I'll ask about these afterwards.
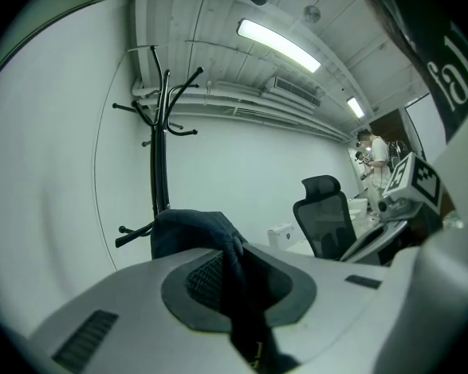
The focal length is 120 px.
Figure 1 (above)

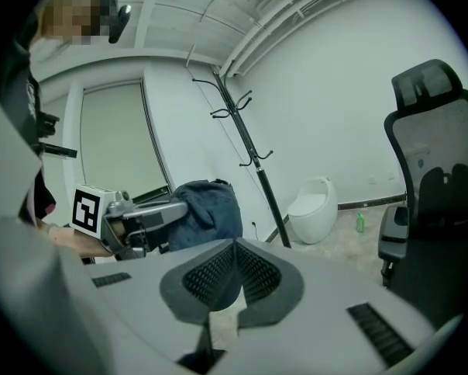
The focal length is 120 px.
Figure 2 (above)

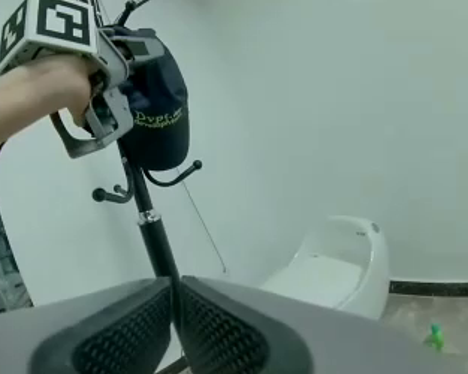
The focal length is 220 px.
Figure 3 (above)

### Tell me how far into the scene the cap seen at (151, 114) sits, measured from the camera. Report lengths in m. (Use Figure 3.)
I'd estimate 0.33 meters.

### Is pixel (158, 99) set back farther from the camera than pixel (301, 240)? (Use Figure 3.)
no

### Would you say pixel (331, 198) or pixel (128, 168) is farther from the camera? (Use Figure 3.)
Farther: pixel (331, 198)

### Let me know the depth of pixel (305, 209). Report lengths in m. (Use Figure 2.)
The depth is 1.09 meters.

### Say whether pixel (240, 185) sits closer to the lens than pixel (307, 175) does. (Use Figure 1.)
yes

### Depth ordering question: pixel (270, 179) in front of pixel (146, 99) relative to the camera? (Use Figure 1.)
no

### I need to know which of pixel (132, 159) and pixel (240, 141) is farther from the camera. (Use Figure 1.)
Pixel (240, 141) sits farther back.

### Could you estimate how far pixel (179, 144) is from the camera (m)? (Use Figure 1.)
It's roughly 1.57 meters from the lens.

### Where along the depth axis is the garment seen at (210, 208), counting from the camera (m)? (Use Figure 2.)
I'd estimate 0.21 meters.

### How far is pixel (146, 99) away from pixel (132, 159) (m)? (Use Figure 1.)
Looks like 0.84 meters.

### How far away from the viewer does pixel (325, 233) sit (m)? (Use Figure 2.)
Maybe 1.10 meters.

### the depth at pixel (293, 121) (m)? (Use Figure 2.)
Somewhere near 1.43 meters.

